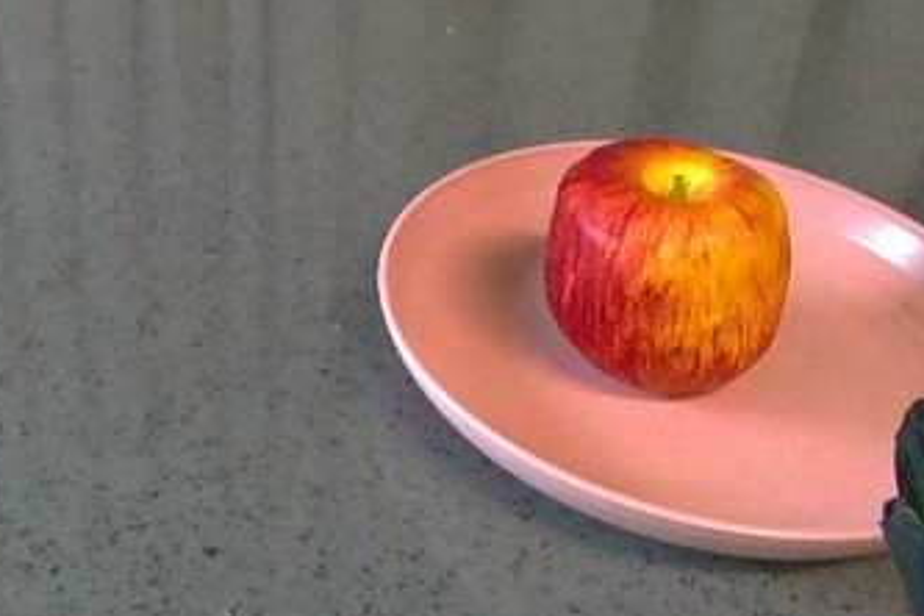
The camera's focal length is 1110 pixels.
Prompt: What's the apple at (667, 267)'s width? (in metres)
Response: 0.068 metres

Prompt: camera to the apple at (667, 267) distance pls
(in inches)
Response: 11.6 inches

